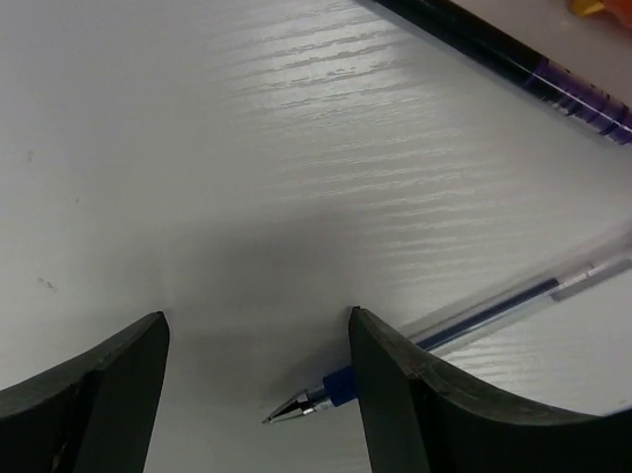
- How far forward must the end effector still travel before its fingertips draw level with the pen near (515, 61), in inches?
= 1.7
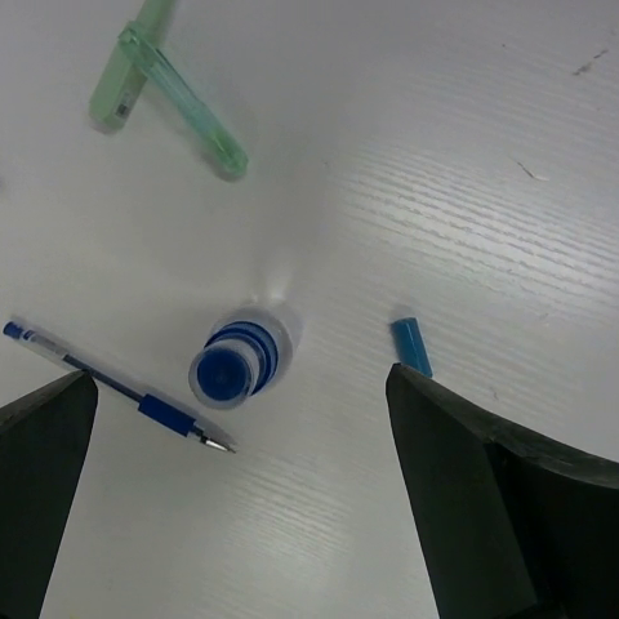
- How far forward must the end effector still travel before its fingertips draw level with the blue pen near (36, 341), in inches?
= 3.2
